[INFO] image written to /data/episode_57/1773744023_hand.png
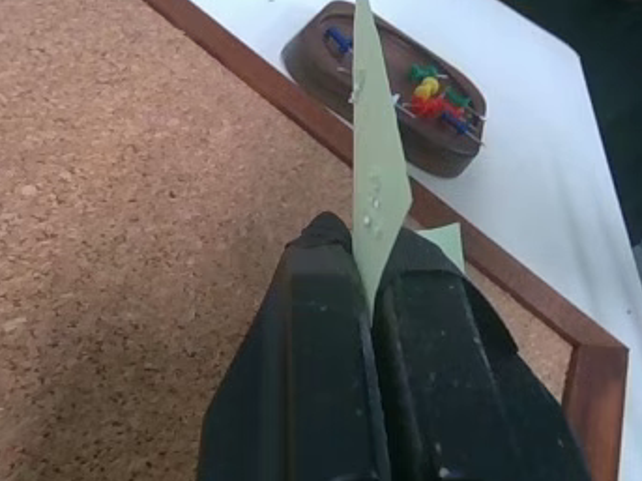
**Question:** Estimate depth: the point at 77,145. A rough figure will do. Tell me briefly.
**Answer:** Looks like 17 centimeters.

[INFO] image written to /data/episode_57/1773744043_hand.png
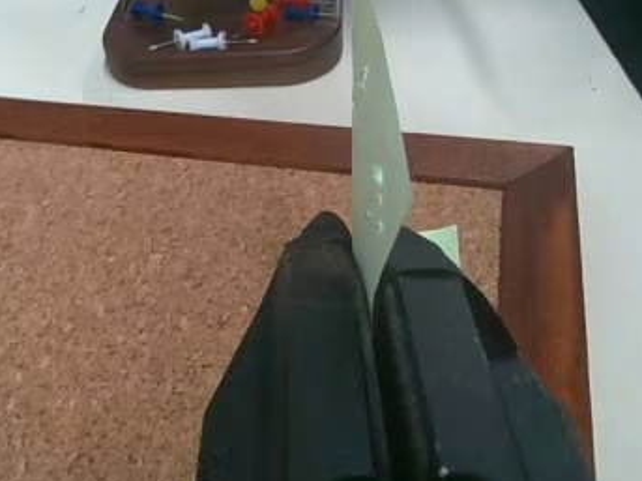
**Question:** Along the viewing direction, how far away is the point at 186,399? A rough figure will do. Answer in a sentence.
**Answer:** It's roughly 15 centimeters from the lens.

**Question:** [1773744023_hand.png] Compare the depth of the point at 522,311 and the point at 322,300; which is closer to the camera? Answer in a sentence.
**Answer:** The point at 322,300 is closer.

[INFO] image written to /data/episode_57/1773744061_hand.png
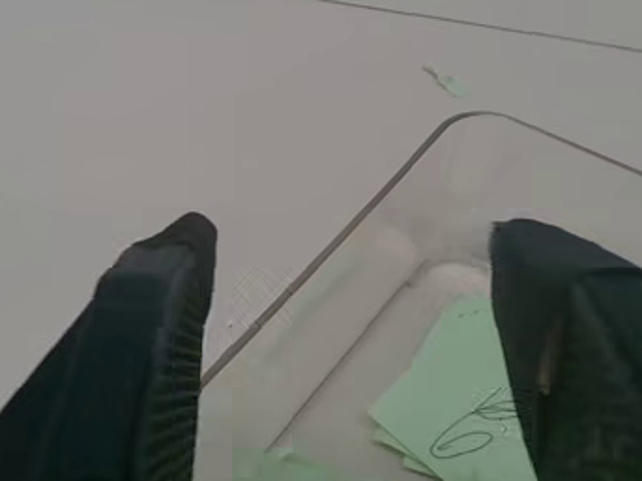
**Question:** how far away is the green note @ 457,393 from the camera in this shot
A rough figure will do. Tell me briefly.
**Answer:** Around 20 centimeters.

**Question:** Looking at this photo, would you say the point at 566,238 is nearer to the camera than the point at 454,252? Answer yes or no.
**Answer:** yes

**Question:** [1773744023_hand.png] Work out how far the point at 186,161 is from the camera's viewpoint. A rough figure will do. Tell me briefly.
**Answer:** 19 centimeters, roughly.

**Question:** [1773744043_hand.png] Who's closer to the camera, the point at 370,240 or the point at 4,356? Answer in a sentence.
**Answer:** The point at 370,240 is closest.

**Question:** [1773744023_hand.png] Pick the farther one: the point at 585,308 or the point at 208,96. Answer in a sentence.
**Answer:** The point at 585,308 is the farther one.

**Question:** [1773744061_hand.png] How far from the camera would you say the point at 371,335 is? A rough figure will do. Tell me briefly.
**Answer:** Close to 22 centimeters.

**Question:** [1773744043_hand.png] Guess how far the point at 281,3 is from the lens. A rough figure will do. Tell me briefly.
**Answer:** 26 centimeters.

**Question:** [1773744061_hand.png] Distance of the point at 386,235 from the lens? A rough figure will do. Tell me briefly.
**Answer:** About 24 centimeters.

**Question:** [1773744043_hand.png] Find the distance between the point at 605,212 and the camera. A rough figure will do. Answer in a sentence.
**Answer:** That's 20 centimeters.

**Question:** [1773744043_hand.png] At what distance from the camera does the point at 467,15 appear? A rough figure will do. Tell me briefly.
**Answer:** Somewhere near 27 centimeters.

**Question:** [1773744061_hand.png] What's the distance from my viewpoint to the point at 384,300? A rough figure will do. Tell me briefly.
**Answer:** Looks like 22 centimeters.

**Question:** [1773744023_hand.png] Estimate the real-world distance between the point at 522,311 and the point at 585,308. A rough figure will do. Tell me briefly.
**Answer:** Looks like 5 centimeters.

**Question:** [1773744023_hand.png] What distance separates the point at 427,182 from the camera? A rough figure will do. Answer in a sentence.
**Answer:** It's roughly 29 centimeters from the lens.

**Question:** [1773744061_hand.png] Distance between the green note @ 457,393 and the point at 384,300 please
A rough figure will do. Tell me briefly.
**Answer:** 4 centimeters

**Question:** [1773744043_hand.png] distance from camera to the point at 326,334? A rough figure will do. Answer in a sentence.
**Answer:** The camera is 7 centimeters from the point at 326,334.

